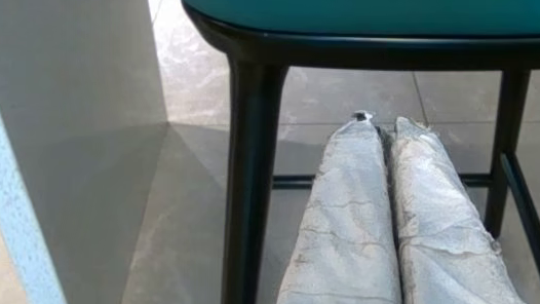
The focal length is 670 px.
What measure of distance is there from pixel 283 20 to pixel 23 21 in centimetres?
33.7

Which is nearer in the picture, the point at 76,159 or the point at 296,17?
the point at 296,17

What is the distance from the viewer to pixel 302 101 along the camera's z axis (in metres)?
1.385

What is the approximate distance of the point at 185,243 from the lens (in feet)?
3.502

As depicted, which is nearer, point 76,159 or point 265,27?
point 265,27

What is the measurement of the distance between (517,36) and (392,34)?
0.274 ft

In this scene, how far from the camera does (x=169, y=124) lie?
1326 mm

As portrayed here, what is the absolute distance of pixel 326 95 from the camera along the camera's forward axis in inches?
55.01

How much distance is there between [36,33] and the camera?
691mm

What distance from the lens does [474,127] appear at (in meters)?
1.294

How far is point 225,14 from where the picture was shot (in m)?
0.444

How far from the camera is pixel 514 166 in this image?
888 mm

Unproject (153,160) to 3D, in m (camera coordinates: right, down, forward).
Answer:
(-0.202, 0.016, 1.191)

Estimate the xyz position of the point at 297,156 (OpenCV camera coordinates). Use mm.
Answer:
(52, 9, 1231)

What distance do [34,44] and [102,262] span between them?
1.075ft

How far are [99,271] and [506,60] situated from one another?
0.613 meters

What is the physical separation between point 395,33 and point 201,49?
1169mm

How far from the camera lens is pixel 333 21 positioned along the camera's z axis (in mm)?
422

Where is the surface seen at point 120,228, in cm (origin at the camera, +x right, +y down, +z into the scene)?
(-21.3, 11.1, 97.5)

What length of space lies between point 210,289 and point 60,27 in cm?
44.0
